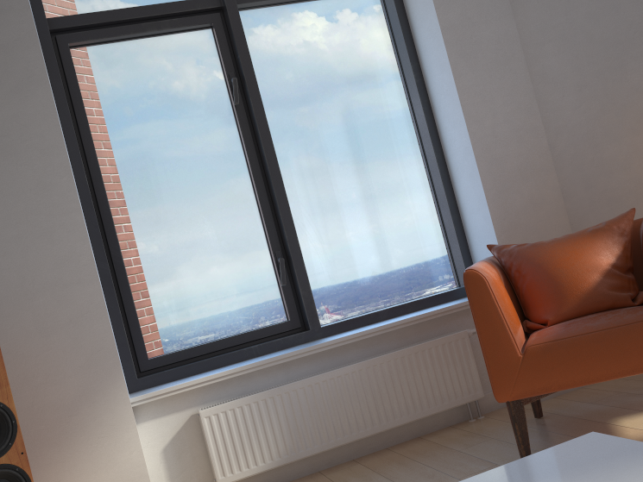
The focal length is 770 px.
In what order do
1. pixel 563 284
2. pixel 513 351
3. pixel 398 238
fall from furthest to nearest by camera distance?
pixel 398 238
pixel 563 284
pixel 513 351

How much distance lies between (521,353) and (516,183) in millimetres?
1361

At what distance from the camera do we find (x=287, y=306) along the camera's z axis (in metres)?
4.06

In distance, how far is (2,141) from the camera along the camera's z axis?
3.41 metres

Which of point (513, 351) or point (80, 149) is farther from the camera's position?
point (80, 149)

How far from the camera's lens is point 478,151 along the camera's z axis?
398 cm

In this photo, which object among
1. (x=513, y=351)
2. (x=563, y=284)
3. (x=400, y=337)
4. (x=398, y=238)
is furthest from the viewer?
(x=398, y=238)

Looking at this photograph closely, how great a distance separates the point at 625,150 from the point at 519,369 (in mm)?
1620

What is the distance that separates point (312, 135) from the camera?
4.26 meters

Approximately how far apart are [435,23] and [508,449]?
222cm

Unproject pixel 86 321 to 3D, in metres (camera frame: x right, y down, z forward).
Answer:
(-1.02, 0.35, 3.40)

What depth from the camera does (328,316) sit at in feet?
13.6

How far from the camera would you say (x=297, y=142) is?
13.9 feet

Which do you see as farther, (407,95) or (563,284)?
(407,95)

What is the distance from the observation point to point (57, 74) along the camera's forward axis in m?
3.83

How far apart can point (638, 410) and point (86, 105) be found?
302 centimetres

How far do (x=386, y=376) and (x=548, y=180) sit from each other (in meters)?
1.38

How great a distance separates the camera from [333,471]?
3.64 meters

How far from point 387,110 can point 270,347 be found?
1507 mm

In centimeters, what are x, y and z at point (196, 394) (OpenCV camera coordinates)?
(-59, 72, 363)

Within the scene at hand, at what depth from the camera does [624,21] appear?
3856 mm

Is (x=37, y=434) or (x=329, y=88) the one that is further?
(x=329, y=88)

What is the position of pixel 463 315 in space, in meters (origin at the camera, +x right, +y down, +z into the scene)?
(0.75, 0.39, 4.01)
